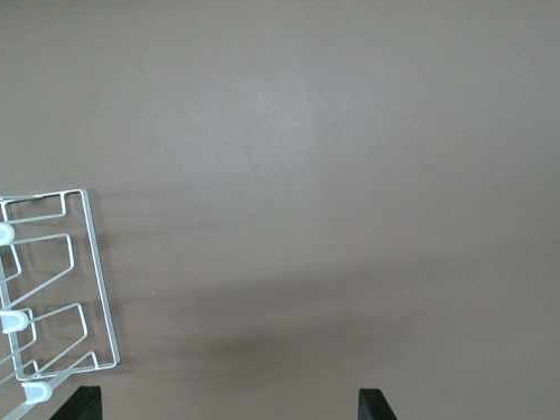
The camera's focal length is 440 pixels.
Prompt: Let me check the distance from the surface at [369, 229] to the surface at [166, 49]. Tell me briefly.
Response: Around 12.6 inches.

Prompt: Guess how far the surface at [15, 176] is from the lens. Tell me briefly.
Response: Somewhere near 20.4 inches.

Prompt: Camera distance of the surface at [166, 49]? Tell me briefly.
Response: 20.2 inches, roughly.

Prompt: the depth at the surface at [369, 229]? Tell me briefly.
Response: 20.7 inches.

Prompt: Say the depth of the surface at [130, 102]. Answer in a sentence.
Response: It's roughly 20.3 inches from the lens.

